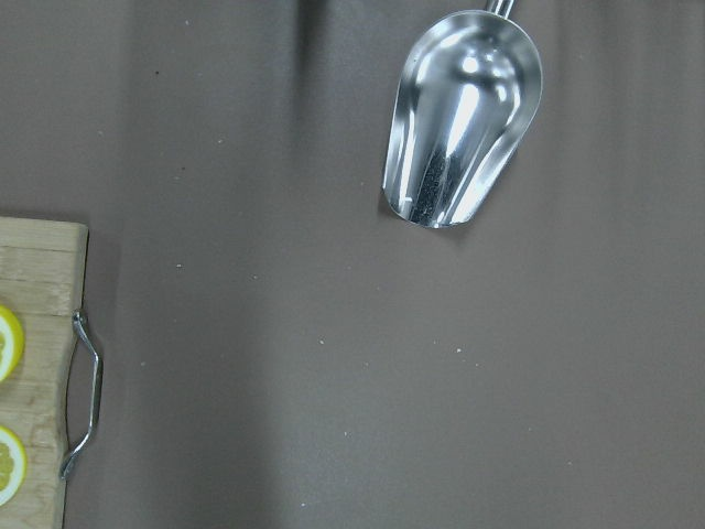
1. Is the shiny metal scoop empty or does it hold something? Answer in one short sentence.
The metal scoop is empty.
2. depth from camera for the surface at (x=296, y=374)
37.3 cm.
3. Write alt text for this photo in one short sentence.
A shiny metal scoop lies on a grey-brown surface, with lemon slices on a wooden board at the left edge.
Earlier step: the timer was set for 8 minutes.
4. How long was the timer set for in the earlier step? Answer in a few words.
8 minutes
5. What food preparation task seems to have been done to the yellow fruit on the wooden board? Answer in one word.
Slicing
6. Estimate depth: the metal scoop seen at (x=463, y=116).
35.8 cm.
